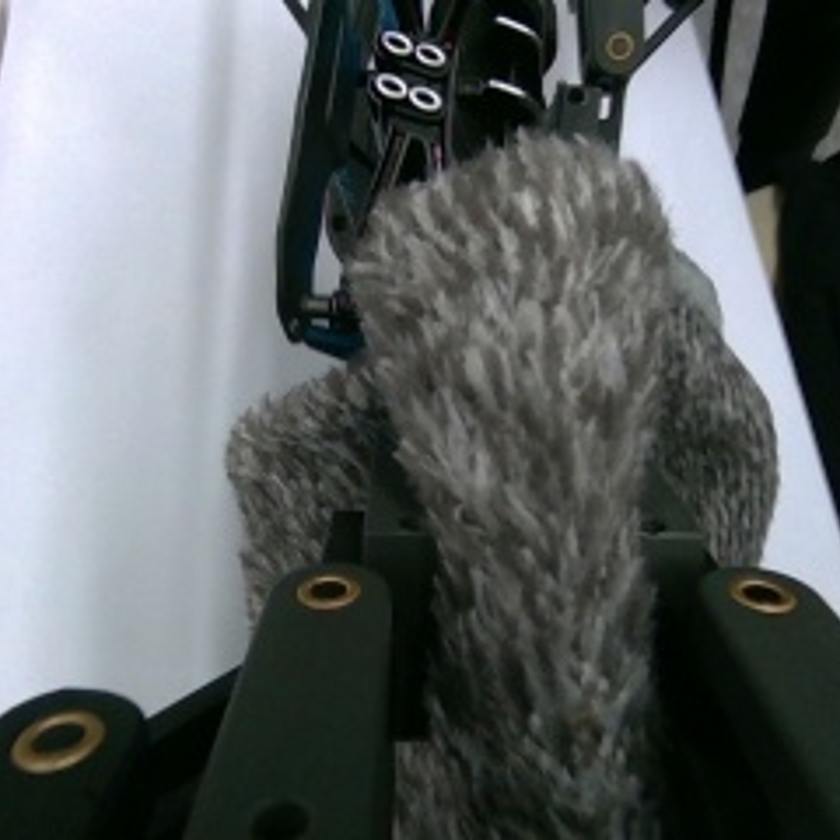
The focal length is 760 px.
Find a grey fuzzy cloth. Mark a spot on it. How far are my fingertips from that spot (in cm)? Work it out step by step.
Where the fingertips would meet: pixel (495, 471), depth ≈ 11.4 cm
Grey fuzzy cloth: pixel (551, 379), depth ≈ 7.7 cm
Forward = object depth - fingertip depth = 7.7 - 11.4 = -3.7 cm
Right of the fingertips ≈ 0.3 cm
Down from the fingertips ≈ -1.2 cm
Total distance = √(forward² + right² + down²) = √((-3.7)² + 0.3² + (-1.2)²) = 3.9 cm
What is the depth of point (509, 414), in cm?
7.6
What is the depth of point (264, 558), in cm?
12.3
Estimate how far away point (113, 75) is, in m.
0.284
